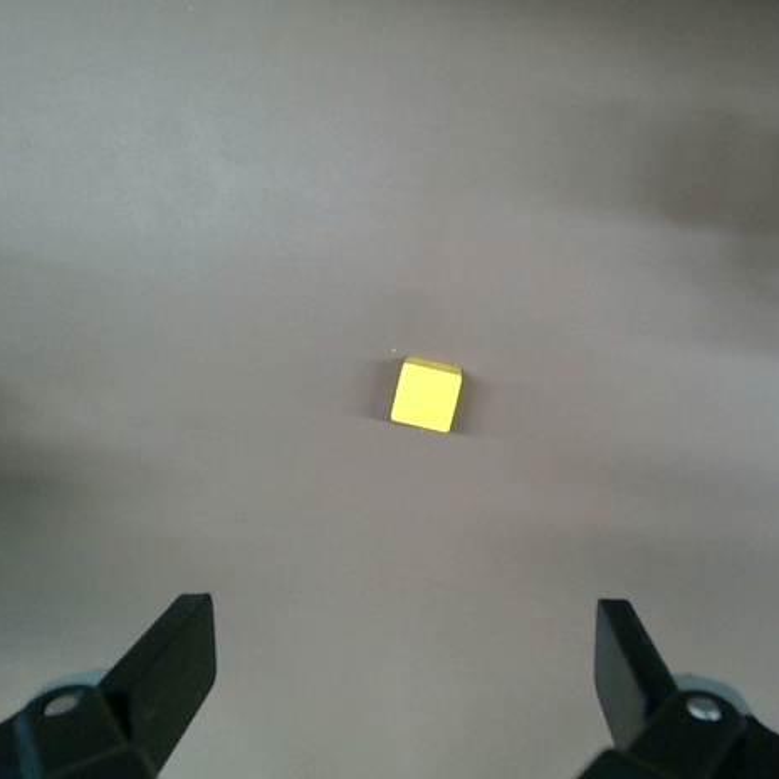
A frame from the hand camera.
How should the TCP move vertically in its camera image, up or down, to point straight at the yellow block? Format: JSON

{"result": "up"}

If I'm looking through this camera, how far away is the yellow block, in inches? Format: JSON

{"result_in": 20.6}

